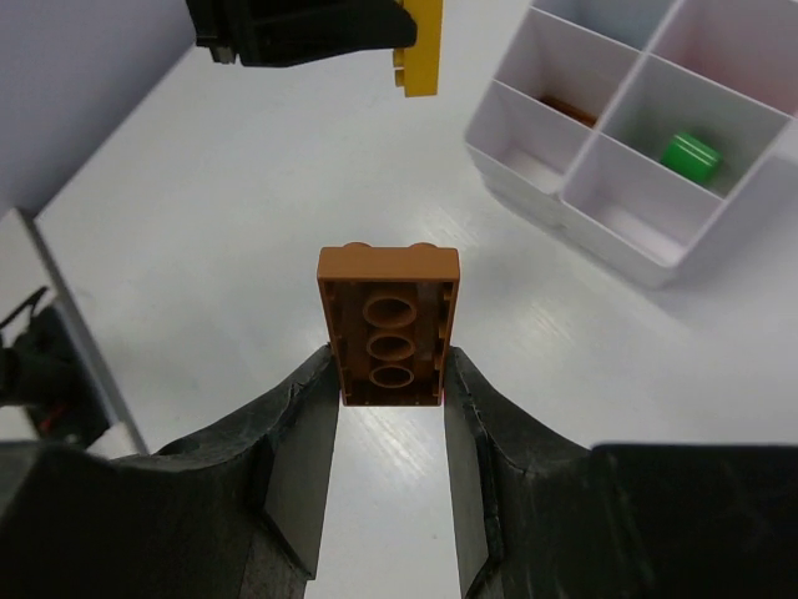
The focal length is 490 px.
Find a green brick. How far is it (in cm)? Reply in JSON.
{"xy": [688, 156], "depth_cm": 33.3}
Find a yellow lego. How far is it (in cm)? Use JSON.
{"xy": [414, 63], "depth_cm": 25.9}
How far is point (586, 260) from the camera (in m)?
0.408
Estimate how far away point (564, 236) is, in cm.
41.9
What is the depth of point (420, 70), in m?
0.265
